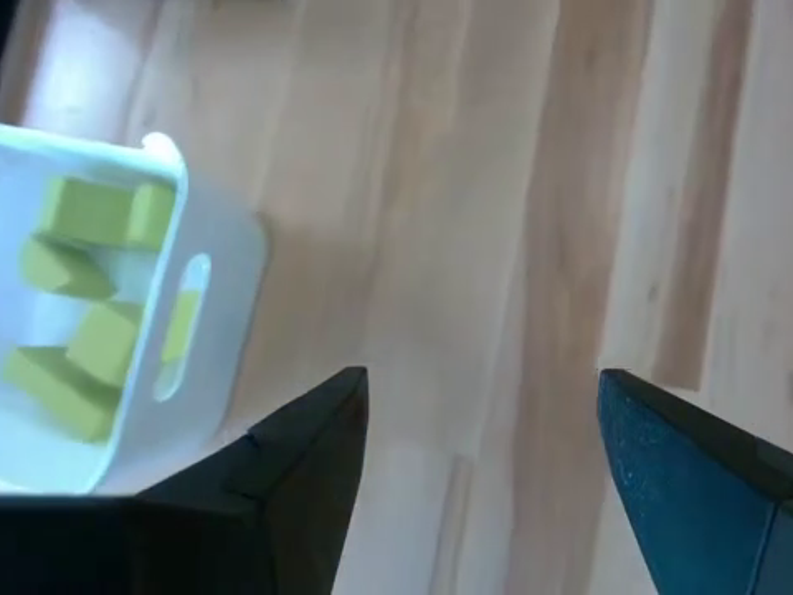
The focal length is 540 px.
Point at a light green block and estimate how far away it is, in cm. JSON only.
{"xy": [106, 336], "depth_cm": 24.1}
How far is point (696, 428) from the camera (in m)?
0.079
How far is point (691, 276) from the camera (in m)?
0.238
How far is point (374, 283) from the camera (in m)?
0.261
